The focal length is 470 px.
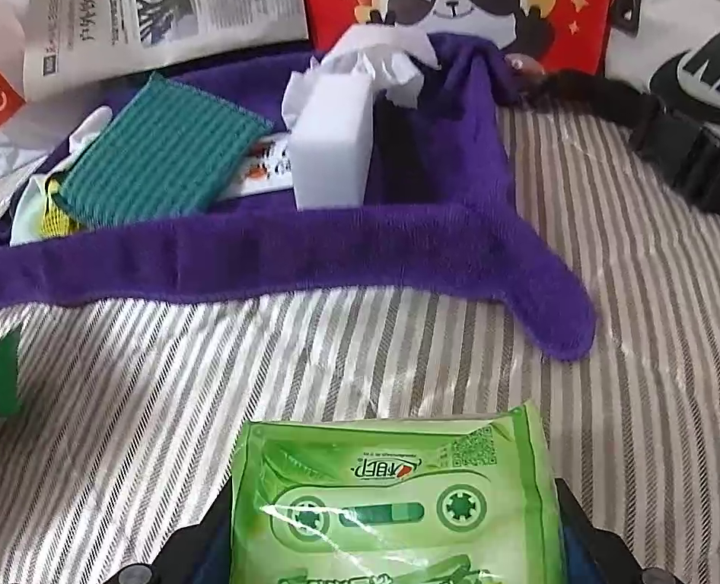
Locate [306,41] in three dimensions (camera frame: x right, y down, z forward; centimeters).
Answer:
(-4.7, -21.1, 34.9)

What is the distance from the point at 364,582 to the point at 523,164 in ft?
0.806

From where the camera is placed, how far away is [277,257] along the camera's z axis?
7.84 inches

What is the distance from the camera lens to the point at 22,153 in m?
0.408

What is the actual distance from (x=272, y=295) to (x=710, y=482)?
20.0 centimetres

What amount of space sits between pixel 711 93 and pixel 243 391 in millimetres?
310

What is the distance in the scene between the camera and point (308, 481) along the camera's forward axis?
0.097 metres

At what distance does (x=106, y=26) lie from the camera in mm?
336

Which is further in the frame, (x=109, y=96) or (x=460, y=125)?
(x=109, y=96)

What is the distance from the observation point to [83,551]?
14.0 cm

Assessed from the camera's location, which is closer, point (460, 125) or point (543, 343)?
point (543, 343)

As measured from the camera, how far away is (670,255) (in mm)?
201

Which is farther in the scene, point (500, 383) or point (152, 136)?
point (152, 136)

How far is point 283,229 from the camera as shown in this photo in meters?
0.192

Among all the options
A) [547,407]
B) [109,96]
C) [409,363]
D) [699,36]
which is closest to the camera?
[547,407]

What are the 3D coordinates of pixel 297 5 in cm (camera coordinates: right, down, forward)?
(-5.3, -23.2, 32.3)

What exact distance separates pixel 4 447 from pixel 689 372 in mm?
325

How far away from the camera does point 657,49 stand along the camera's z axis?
234 mm

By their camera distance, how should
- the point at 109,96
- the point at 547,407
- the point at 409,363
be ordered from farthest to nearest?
the point at 109,96 → the point at 409,363 → the point at 547,407

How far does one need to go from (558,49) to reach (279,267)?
0.264 metres

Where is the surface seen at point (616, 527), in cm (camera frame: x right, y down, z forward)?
(8.4, 7.5, 12.2)

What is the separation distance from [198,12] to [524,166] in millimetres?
298

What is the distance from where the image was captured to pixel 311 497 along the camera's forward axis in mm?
94
